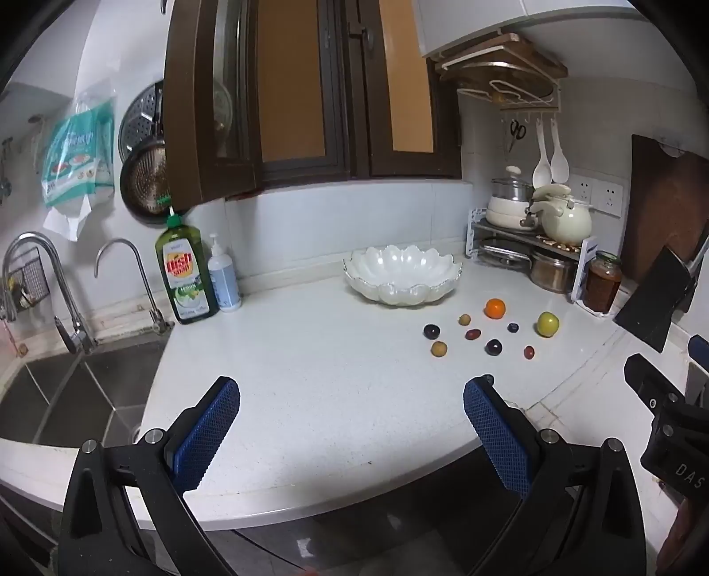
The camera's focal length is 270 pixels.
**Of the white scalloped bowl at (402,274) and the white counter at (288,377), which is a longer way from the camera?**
white scalloped bowl

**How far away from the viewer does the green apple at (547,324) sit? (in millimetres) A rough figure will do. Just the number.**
412

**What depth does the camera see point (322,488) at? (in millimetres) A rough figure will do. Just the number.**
235

